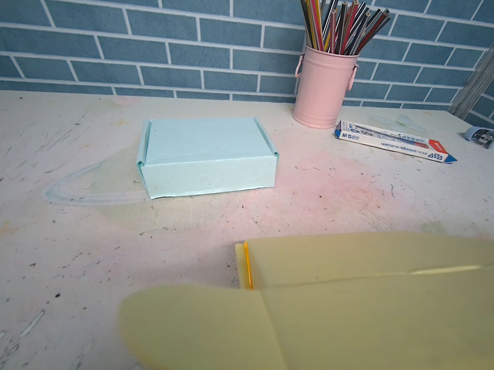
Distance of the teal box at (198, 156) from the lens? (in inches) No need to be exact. 9in
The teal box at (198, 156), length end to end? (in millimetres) 155mm
